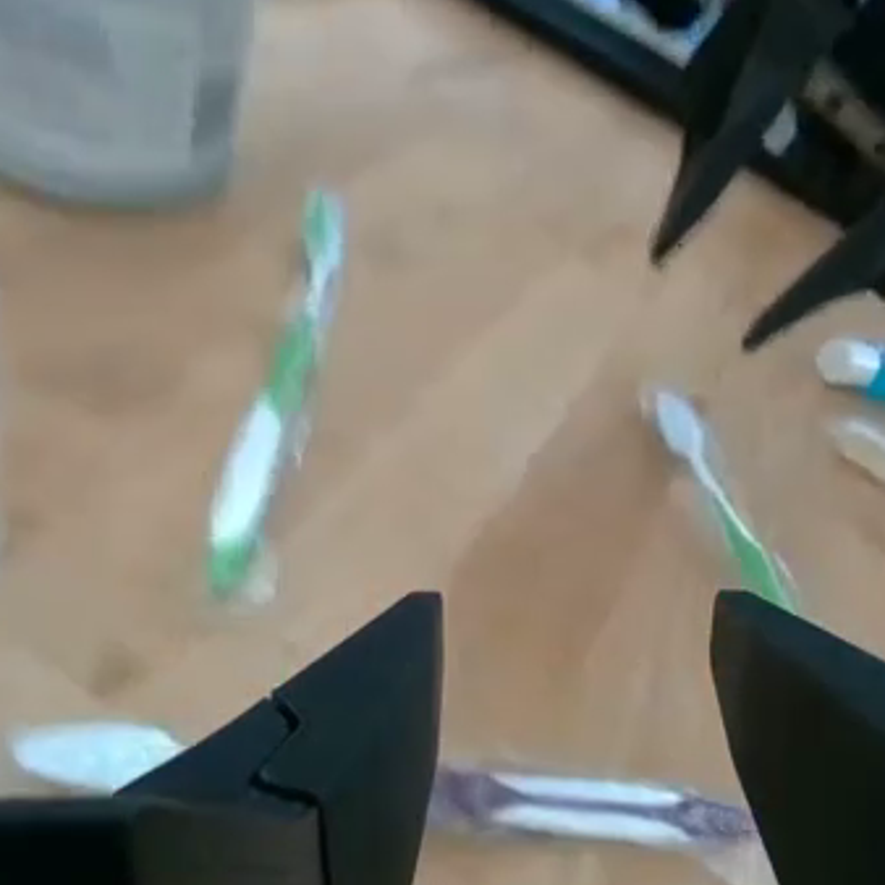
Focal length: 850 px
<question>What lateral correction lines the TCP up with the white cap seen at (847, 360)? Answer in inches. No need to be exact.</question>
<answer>right: 6 in</answer>
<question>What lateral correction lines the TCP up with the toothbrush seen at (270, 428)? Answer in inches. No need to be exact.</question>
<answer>left: 3 in</answer>
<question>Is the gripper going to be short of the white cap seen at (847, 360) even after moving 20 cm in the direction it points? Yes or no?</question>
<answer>yes</answer>
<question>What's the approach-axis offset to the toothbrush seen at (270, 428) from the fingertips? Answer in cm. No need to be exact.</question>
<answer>roughly 15 cm</answer>
